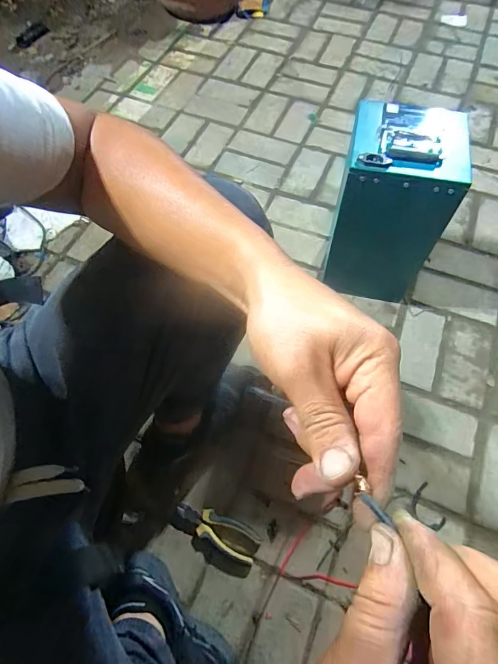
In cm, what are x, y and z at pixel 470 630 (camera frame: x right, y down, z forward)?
(6.7, 9.0, 11.0)

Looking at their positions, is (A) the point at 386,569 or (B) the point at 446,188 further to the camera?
(B) the point at 446,188

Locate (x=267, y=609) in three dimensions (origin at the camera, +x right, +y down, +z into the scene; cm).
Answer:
(3.1, 43.8, 58.9)

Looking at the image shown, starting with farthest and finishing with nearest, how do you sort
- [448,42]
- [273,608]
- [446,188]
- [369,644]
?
[448,42] → [273,608] → [446,188] → [369,644]

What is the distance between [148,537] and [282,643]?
0.264 meters

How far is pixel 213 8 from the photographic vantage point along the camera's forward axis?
4.296 feet

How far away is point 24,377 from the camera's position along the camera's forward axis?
38.9cm

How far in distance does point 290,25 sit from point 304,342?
1.567 metres

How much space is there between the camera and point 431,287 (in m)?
0.815

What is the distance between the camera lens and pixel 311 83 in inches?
47.06

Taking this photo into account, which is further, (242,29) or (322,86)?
(242,29)

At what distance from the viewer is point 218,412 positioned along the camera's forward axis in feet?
2.030

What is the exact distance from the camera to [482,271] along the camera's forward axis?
2.710 ft

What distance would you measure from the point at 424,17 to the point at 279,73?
0.693 meters

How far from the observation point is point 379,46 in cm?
125.6

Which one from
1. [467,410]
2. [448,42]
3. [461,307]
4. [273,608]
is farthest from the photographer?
[448,42]

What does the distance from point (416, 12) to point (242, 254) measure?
5.829 feet

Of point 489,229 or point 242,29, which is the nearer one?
point 489,229

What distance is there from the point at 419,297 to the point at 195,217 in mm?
699

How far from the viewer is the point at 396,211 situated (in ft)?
1.927

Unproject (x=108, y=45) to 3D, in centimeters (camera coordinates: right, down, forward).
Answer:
(-50.2, -103.3, 135.8)

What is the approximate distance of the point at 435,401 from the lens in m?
0.711

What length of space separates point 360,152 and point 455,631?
0.566 m
